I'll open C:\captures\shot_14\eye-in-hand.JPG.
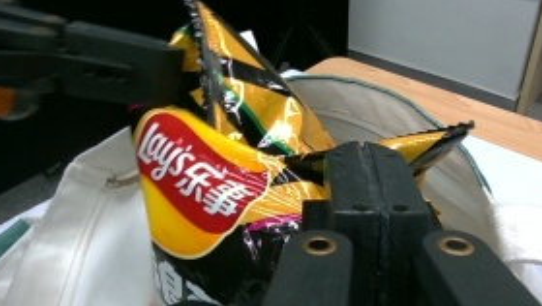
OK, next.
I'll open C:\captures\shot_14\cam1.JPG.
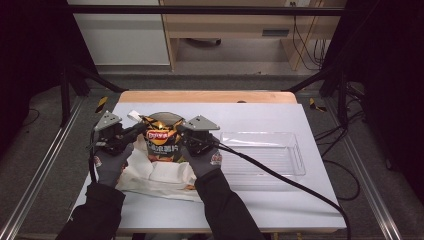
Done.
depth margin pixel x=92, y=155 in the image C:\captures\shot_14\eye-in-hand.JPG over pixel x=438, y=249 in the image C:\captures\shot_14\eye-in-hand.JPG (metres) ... 0.207
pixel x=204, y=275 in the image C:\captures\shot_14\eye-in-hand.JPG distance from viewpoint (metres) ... 0.126
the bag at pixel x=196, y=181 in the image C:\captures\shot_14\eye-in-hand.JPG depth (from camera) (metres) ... 0.136
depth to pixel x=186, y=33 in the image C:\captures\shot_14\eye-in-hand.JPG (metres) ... 0.169
